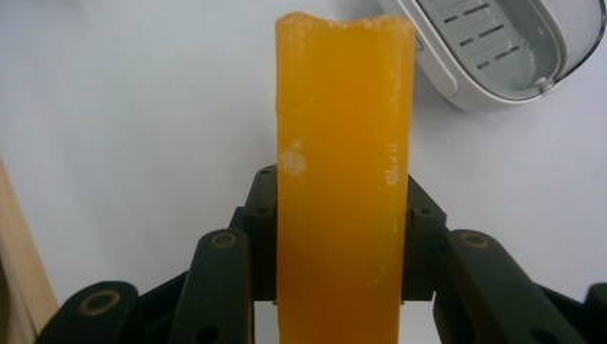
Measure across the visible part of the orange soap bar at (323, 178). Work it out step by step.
True span ≈ 3.0 cm
Edge pixels: (278, 178), (405, 178)
Span in the image = 405 - 278 = 127 px
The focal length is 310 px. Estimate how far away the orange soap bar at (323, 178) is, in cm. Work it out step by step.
Distance from the camera = focal length · true span / span in the image = 310 · 3.0 / 127 = 7.3 cm
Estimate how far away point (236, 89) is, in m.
0.209
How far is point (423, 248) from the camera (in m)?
0.076
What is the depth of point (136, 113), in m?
0.205
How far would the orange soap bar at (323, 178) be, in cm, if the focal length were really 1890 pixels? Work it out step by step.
Distance from the camera = focal length · true span / span in the image = 1890 · 3.0 / 127 = 44.6 cm
